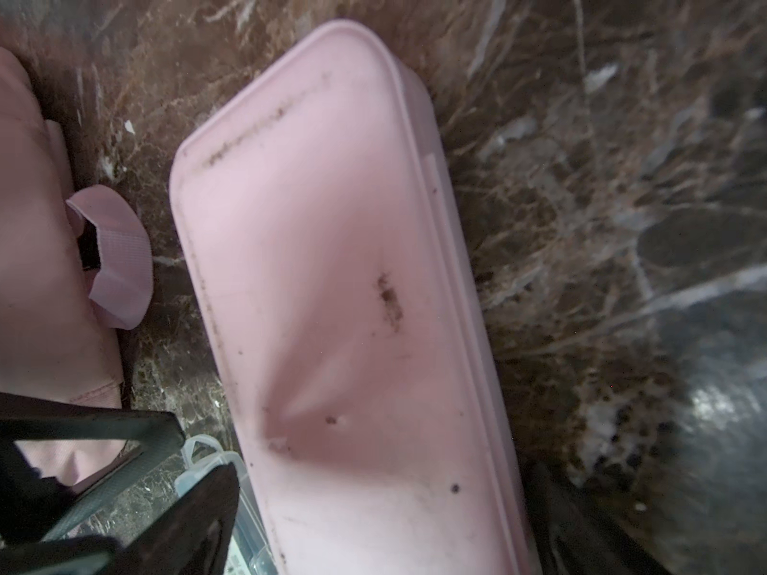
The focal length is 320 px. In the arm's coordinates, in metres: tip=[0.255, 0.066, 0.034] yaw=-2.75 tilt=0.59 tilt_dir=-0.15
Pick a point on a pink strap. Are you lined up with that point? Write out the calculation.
Pink strap: pixel (122, 282)
Spot straight below the gripper: (376, 482)
Gap right in the picture ≈ -0.142 m
Gap up in the picture ≈ 0.046 m
Picture right, in the arm's axes = (cos(yaw), sin(yaw)) = (cos(-2.75), sin(-2.75)) = (-0.924, -0.382)
Picture up, in the arm's axes = (-sin(yaw), cos(yaw)) = (0.382, -0.924)
Move = gap right × picture right + gap up × picture up = -0.142 × (-0.924, -0.382) + 0.046 × (0.382, -0.924) = (0.149, 0.012) m
New position = tip + move = (0.255, 0.066) + (0.149, 0.012) = (0.404, 0.078) m
Length of the move = √(0.149² + 0.012²) = 0.149 m
Lined up (within 0.02 m)? 0.149 ≥ 0.02, so no
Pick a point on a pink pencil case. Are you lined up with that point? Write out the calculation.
Pink pencil case: pixel (311, 194)
Spot straight below the gripper: (376, 482)
Gap right in the picture ≈ -0.013 m
Gap up in the picture ≈ 0.076 m
Picture right, in the arm's axes = (cos(yaw), sin(yaw)) = (cos(-2.75), sin(-2.75)) = (-0.924, -0.382)
Picture up, in the arm's axes = (-sin(yaw), cos(yaw)) = (0.382, -0.924)
Move = gap right × picture right + gap up × picture up = -0.013 × (-0.924, -0.382) + 0.076 × (0.382, -0.924) = (0.041, -0.065) m
New position = tip + move = (0.255, 0.066) + (0.041, -0.065) = (0.296, 0.001) m
Length of the move = √(0.041² + (-0.065)²) = 0.077 m
Lined up (within 0.02 m)? 0.077 ≥ 0.02, so no
